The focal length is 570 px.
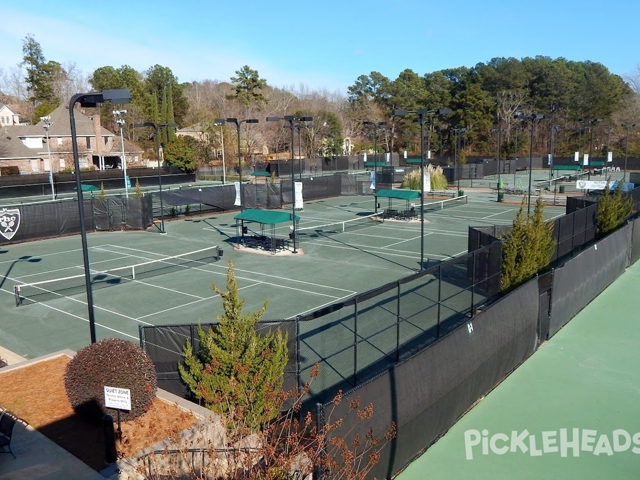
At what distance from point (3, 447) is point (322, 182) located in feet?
152

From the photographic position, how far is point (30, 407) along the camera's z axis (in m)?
12.0

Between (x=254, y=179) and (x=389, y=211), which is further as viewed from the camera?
(x=254, y=179)

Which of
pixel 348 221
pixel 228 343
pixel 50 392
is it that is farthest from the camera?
pixel 348 221

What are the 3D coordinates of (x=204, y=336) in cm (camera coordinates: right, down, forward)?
(-226, 188, 1104)

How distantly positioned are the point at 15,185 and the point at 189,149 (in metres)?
21.9

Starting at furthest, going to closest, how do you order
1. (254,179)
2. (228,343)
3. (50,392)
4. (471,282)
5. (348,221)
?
(254,179) > (348,221) > (471,282) > (50,392) > (228,343)

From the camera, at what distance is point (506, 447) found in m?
10.6

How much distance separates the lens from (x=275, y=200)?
4874 cm

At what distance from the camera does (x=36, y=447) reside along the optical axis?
1017 cm

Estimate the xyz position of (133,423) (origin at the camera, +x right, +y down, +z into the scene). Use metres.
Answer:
(-3.66, 3.60, 11.12)

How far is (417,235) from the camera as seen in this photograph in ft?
112

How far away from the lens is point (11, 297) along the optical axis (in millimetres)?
22247

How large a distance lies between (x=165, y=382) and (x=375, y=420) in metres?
5.63

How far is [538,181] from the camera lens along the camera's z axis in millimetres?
63445

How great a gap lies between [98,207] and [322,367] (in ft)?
98.9

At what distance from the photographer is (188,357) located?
11.0 meters

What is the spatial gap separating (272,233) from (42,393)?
2340 centimetres

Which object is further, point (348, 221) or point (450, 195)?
point (450, 195)

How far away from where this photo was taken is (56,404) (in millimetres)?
12038

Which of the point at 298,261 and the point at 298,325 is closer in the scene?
the point at 298,325

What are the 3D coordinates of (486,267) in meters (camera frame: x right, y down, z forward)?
(5.14, 0.84, 17.49)

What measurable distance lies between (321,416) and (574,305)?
12907mm
